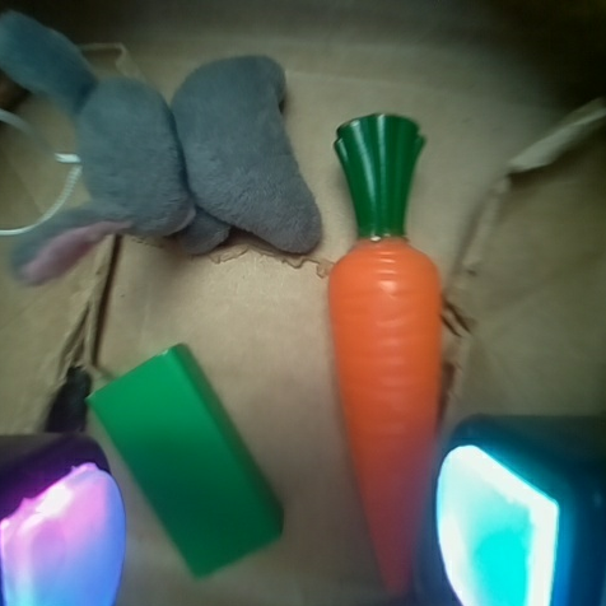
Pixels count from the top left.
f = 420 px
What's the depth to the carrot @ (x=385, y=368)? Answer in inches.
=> around 4.0 in
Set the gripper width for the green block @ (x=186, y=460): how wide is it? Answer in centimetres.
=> around 3.1 cm
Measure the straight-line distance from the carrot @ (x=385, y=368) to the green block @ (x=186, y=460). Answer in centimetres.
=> around 5.9 cm
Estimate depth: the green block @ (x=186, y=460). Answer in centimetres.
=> around 11.5 cm
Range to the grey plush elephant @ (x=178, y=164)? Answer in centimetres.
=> around 9.8 cm
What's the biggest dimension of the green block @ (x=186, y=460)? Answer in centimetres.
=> around 6.1 cm
